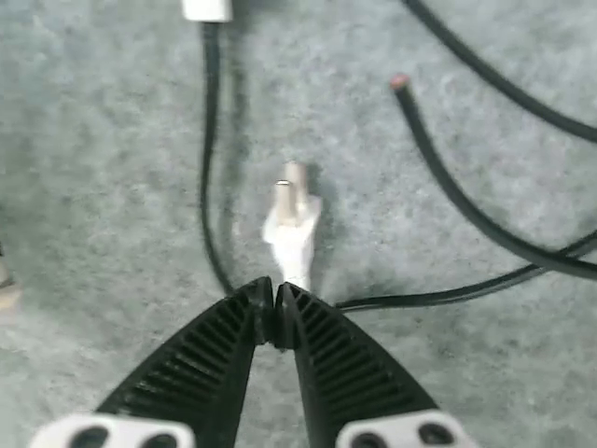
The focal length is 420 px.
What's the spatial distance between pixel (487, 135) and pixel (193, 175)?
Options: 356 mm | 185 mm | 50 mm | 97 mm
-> 97 mm
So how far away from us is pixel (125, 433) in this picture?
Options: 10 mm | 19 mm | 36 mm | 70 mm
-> 70 mm
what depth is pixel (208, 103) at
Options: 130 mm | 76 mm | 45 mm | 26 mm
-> 130 mm
